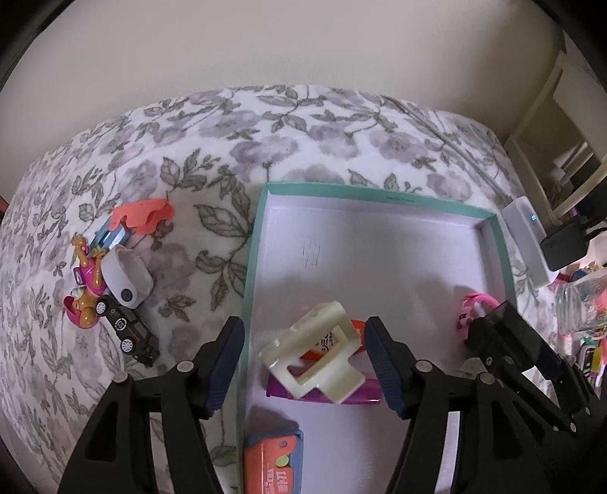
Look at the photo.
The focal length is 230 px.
**Question:** How far from the camera would you say pixel (212,240) is?
**Answer:** About 7.4 inches.

**Question:** How far off is pixel (212,240) from pixel (471,165)?
**Answer:** About 12.9 inches.

**Question:** Work out how far pixel (270,296) is from the camera's viewpoint.
**Answer:** About 6.7 inches.

**Question:** Report the depth value at pixel (310,168).
**Answer:** About 8.5 inches.

**Question:** camera to pixel (385,181) distance pls
**Answer:** About 8.4 inches.

**Question:** Which is farther away in this picture, pixel (373,255) or pixel (471,165)?
**Answer:** Pixel (471,165).

**Question:** What's the camera's distance to pixel (462,342)?
**Answer:** About 6.2 inches.

**Question:** What is the distance between pixel (270,296) and pixel (310,168), measured point to point?
**Answer:** About 5.1 inches.

